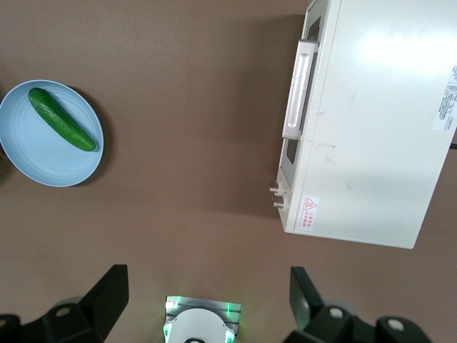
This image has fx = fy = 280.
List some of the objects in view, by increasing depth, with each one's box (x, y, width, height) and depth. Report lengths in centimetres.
- green cucumber: [29, 88, 67, 63]; 54.7 cm
- light blue plate: [0, 80, 104, 107]; 60.9 cm

